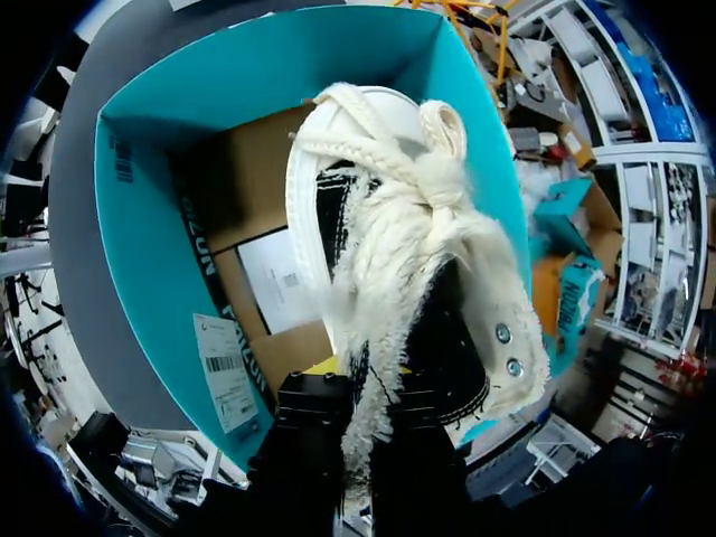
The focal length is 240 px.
Depth-wise, of the spot at (x=478, y=95) and the spot at (x=270, y=142), the nearer is the spot at (x=478, y=95).
The range from the camera to the spot at (x=501, y=128) is 0.125 meters.
The camera is separated from the spot at (x=247, y=91) by 0.157 meters.
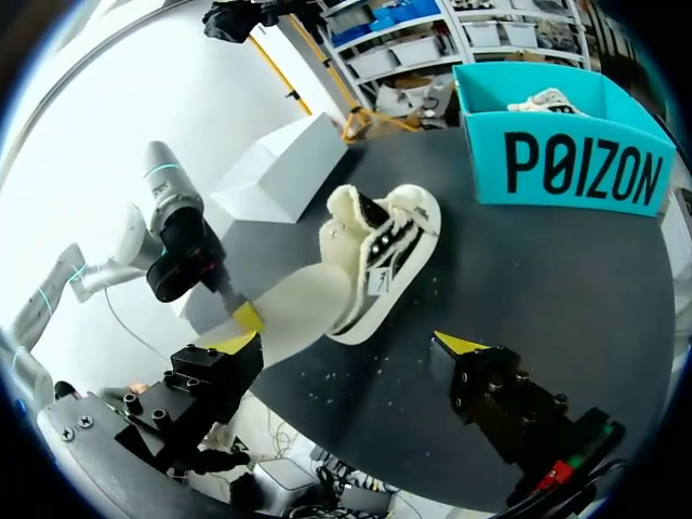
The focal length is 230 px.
Depth-wise, of the spot at (x=447, y=212) and the spot at (x=393, y=147), the nearer is the spot at (x=447, y=212).
The range from the camera to the spot at (x=277, y=70) is 1.087 meters.
The camera is separated from the spot at (x=516, y=197) by 0.264 meters.
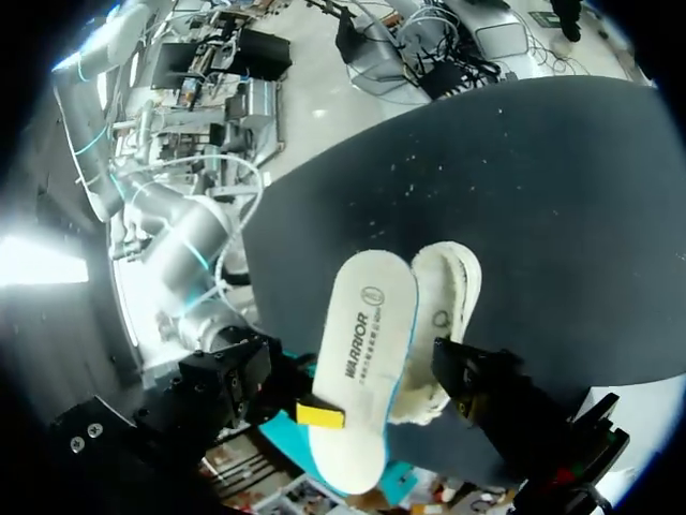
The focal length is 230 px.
Depth-wise, of the spot at (x=315, y=412) and the spot at (x=247, y=124), the nearer is the spot at (x=315, y=412).
The range from the camera to the spot at (x=309, y=118) is 1.373 meters.
The camera is separated from the spot at (x=524, y=266) by 0.185 meters.
